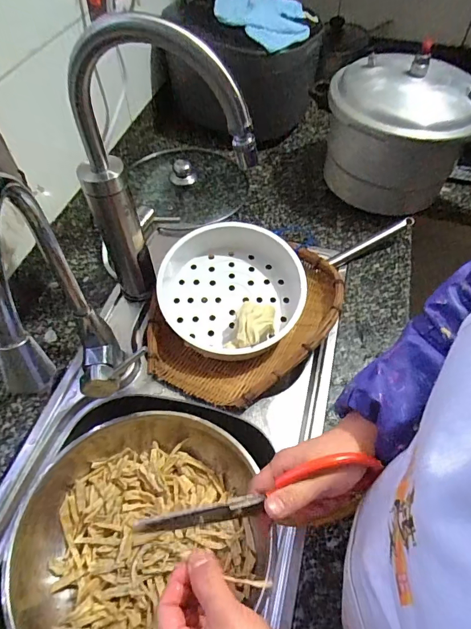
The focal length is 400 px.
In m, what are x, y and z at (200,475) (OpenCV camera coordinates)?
(-0.051, 0.234, 0.563)

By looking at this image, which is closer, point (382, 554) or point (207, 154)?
point (382, 554)

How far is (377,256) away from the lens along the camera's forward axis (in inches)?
28.35

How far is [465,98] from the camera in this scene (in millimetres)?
653

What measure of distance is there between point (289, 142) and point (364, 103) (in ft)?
1.013

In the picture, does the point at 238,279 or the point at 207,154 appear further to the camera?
the point at 207,154

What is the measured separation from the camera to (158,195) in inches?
33.53

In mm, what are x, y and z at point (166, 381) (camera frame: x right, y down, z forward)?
(-101, 98, 579)

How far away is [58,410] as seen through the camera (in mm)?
552

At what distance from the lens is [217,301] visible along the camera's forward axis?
0.668 m

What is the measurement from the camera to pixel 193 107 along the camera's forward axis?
981 mm

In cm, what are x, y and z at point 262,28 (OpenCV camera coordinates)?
(5.2, -53.6, 78.9)

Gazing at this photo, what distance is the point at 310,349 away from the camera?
565 mm

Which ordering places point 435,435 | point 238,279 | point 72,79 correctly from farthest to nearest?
point 238,279
point 72,79
point 435,435

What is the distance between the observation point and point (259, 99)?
91.4 cm

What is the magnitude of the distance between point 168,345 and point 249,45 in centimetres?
57.1

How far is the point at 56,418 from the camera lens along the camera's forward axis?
1.793 feet

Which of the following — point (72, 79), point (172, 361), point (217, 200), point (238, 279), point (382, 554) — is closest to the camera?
point (382, 554)

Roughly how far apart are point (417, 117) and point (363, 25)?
0.625 m

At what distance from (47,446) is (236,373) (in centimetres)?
27.8

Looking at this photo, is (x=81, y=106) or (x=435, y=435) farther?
(x=81, y=106)

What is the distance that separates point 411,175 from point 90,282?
591 mm

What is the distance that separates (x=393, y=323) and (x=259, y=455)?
302mm
